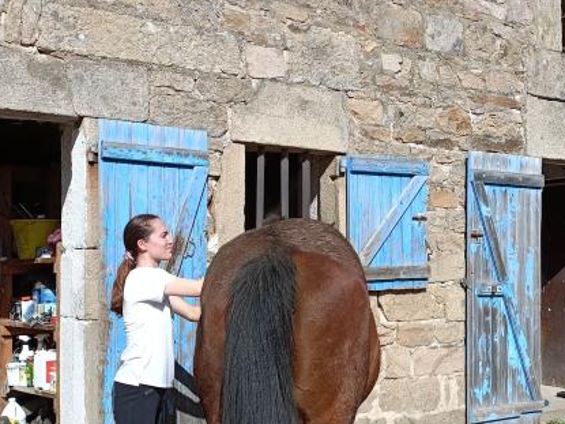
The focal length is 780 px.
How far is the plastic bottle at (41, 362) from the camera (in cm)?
503.1
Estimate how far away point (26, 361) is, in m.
5.250
